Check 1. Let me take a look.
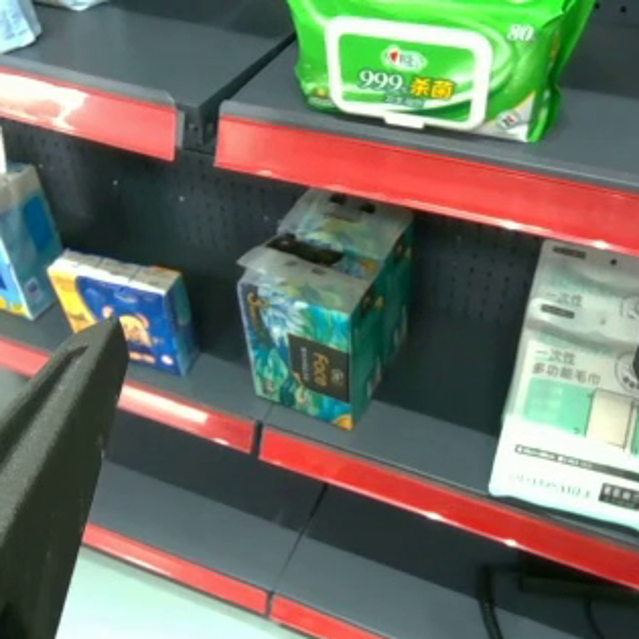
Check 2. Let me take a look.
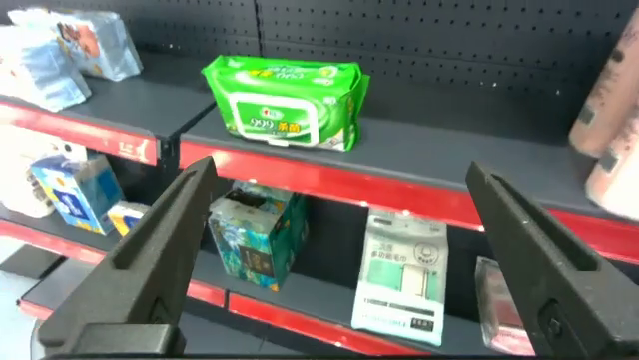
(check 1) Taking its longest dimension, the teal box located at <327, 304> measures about 20.4 cm.
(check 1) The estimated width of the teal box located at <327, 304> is 14.4 cm.
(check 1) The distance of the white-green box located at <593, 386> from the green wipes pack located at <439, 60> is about 40.4 cm.
